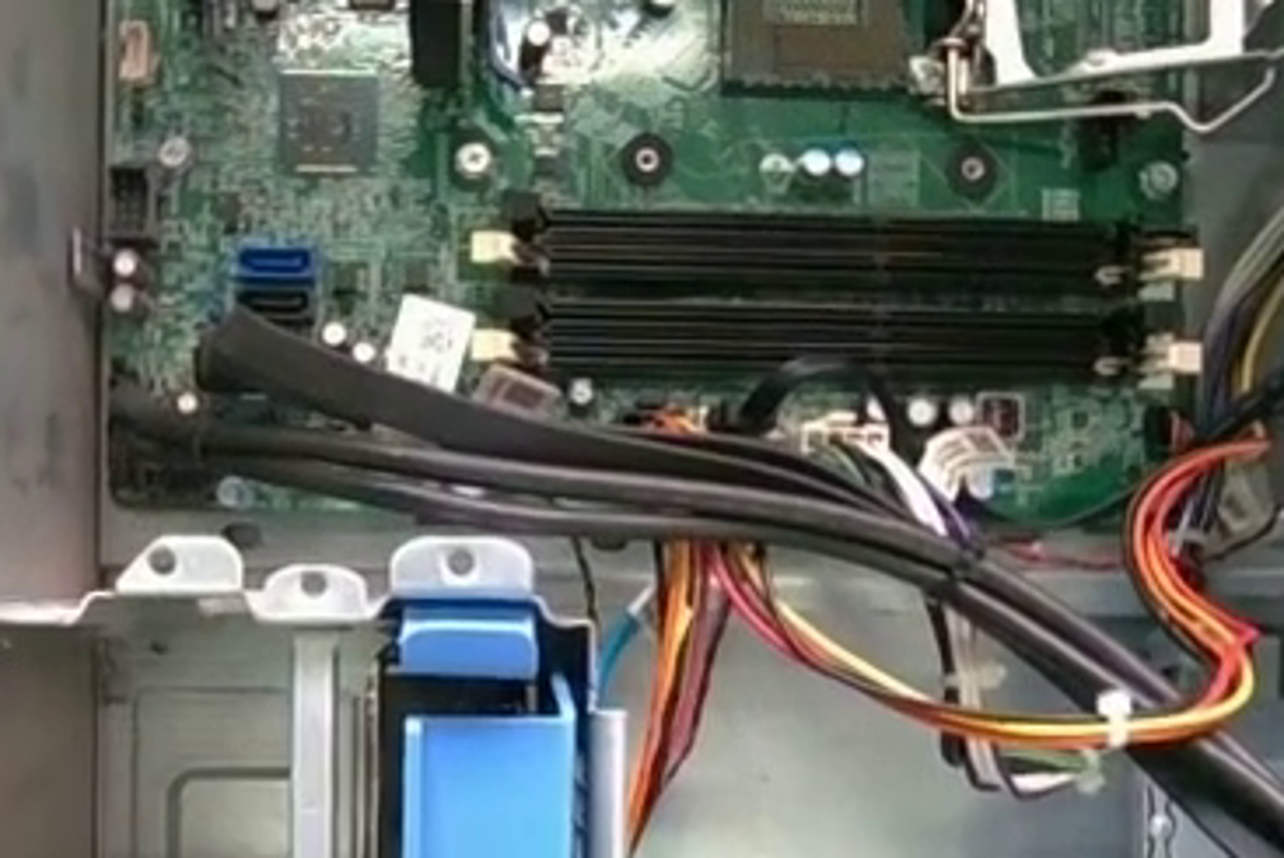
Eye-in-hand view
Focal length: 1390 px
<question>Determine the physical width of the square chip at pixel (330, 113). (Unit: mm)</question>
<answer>about 22 mm</answer>
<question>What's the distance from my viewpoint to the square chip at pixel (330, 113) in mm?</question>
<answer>about 308 mm</answer>
